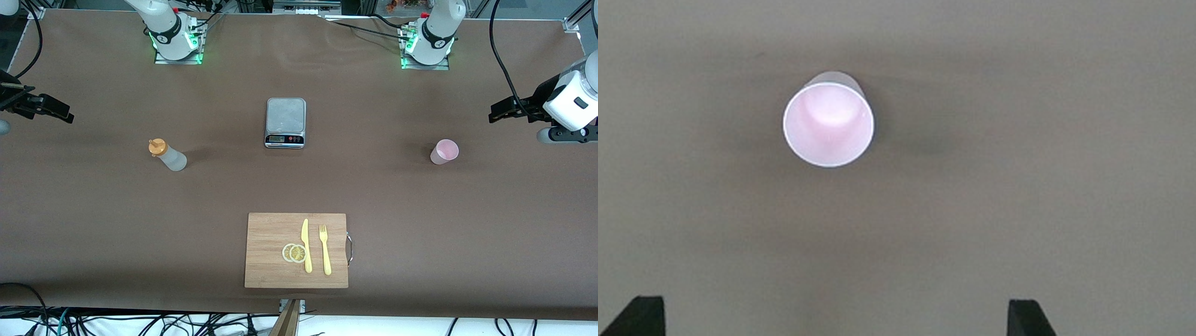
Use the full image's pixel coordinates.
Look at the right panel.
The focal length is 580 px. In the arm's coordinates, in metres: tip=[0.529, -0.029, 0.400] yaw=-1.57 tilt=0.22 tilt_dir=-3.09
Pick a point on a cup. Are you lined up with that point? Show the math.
Cup: pixel (830, 122)
Where the gripper would land: (858, 30)
Gap right in the picture ≈ -0.029 m
Gap up in the picture ≈ -0.083 m
Picture right, in the arm's axes = (cos(yaw), sin(yaw)) = (cos(-1.57), sin(-1.57)) = (0.001, -1.000)
Picture up, in the arm's axes = (-sin(yaw), cos(yaw)) = (1.000, 0.001)
Move = gap right × picture right + gap up × picture up = -0.029 × (0.001, -1.000) + (-0.083) × (1.000, 0.001) = (-0.083, 0.029) m
New position = tip + move = (0.529, -0.029) + (-0.083, 0.029) = (0.446, 0.000) m
Length of the move = √((-0.083)² + 0.029²) = 0.088 m
Lined up (within 0.02 m)? 0.088 ≥ 0.02, so no
